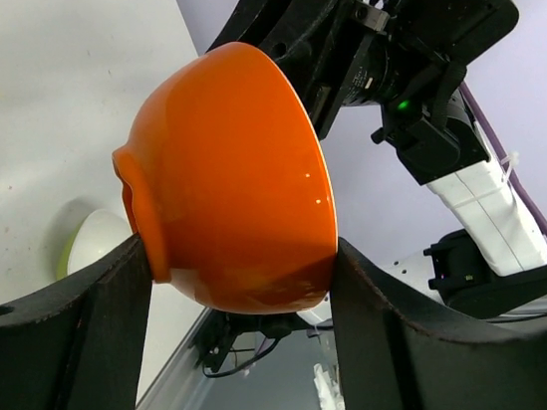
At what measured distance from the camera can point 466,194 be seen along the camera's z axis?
345mm

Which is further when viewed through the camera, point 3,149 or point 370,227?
point 370,227

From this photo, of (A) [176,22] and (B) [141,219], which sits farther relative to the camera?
(A) [176,22]

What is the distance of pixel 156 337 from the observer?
1.664 ft

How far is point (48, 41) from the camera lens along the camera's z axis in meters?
0.440

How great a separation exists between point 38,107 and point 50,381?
1.408 ft

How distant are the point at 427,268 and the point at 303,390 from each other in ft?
1.708

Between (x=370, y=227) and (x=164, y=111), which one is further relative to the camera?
(x=370, y=227)

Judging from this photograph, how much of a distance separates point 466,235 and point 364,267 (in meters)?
0.421

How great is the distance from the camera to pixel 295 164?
115 millimetres

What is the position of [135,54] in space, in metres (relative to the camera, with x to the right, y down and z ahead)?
(-0.210, -0.229, 0.578)

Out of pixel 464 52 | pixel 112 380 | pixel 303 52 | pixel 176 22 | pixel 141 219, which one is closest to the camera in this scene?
pixel 112 380

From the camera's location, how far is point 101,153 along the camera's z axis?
480 mm

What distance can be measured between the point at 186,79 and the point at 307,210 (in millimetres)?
61

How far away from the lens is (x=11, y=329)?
6.0cm

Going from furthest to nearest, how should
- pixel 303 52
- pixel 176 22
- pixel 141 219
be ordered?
pixel 176 22
pixel 303 52
pixel 141 219

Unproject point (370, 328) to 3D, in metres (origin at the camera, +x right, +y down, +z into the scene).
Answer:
(0.022, 0.029, 0.091)

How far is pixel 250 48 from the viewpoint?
0.133 metres

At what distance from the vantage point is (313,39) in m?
0.193

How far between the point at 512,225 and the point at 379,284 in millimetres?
340

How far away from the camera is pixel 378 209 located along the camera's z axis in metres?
0.820

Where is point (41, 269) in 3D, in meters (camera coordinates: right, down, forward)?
(-0.232, 0.064, 0.381)

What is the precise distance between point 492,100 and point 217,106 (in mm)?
691
